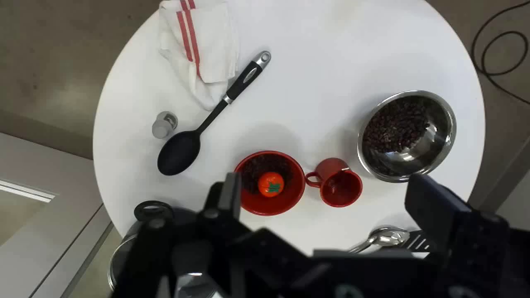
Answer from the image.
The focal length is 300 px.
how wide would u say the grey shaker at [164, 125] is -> 4.2 centimetres
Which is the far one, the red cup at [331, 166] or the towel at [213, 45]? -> the red cup
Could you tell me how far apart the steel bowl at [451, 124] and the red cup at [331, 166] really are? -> 25.8 centimetres
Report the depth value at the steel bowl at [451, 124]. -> 62.7 centimetres
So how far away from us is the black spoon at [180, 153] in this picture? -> 65.9 centimetres
